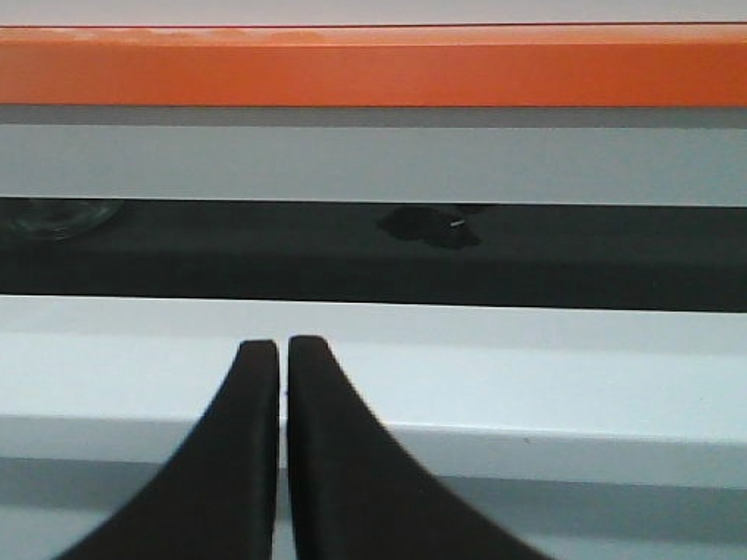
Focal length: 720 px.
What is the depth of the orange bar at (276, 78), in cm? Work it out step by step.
Real size ≈ 2.5 cm
Endpoints: (276, 30), (276, 105)
Apparent size = 105 - 30 = 75 px
Distance from the camera = focal length × real size / apparent size = 720 × 2.5 / 75 = 24.0 cm
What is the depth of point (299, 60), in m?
0.226
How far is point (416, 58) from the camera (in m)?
0.222
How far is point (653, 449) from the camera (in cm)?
22.2
